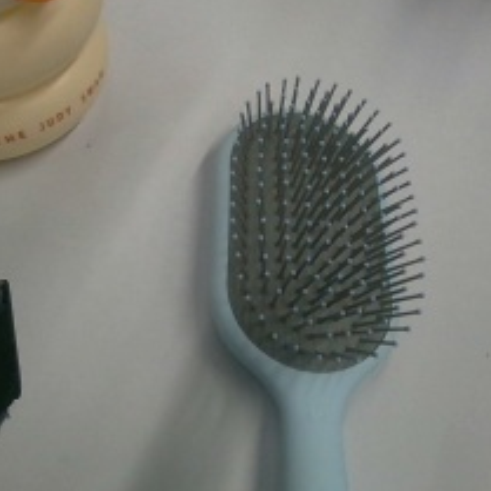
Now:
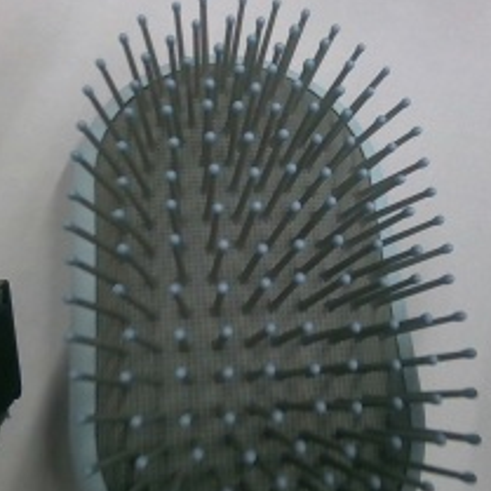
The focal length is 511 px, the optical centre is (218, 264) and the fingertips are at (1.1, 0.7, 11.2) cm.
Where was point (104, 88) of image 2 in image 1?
[244, 119]
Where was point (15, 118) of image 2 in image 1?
[176, 128]
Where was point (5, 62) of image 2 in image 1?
[173, 94]
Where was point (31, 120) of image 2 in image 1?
[188, 128]
